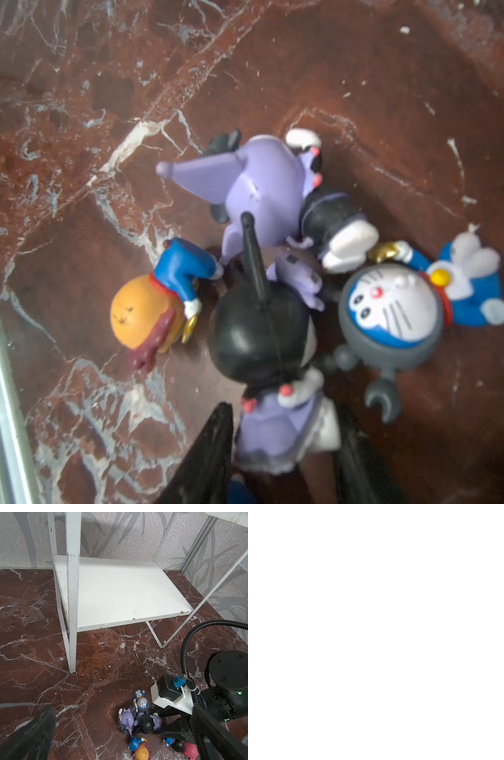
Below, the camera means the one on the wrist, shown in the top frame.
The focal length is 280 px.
[request] Vertical misalignment, gripper frame, to the black-headed toy at [260, 332]: how much and which way?
[reply] 3.4 cm up.
[request] Work out how far the black-headed toy at [260, 332] is from the camera's viewpoint.
[reply] 7.9 cm.
[request] Sideways adjustment for the black-headed toy at [260, 332]?
[reply] 0.4 cm left.
